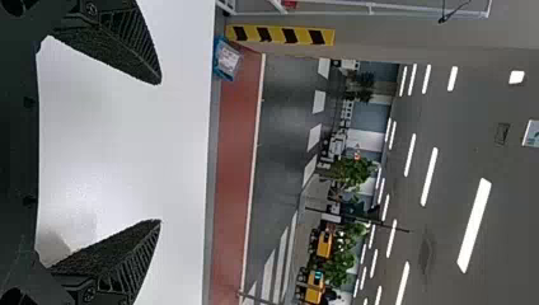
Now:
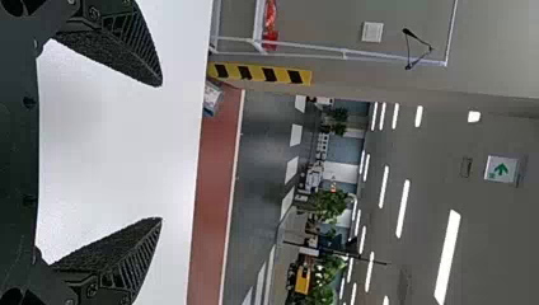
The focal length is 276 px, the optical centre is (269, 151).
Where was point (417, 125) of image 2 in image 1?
[450, 89]
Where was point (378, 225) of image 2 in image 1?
[402, 193]
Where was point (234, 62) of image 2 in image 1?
[253, 24]
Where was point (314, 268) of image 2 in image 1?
[336, 234]
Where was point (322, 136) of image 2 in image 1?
[346, 103]
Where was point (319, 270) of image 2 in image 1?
[341, 235]
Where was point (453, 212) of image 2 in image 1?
[483, 181]
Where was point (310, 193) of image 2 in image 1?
[333, 161]
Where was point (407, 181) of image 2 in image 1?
[435, 149]
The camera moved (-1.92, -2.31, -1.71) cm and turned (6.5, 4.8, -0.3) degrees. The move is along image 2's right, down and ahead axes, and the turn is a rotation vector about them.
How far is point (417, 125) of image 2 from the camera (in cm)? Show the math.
In image 1: (450, 89)
Lens distortion: small
Without the rotation = (450, 89) rotated by (-6.5, -4.8, 0.3) degrees = (416, 124)
Parallax in x = 416 - 417 = -1 px, too small to triangulate
Estimated depth ≈ 571.7 cm
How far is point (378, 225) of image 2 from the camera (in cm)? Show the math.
In image 1: (402, 193)
Lens distortion: small
Without the rotation = (402, 193) rotated by (-6.5, -4.8, 0.3) degrees = (377, 224)
Parallax in x = 377 - 378 = -1 px, too small to triangulate
Estimated depth ≈ 786.3 cm
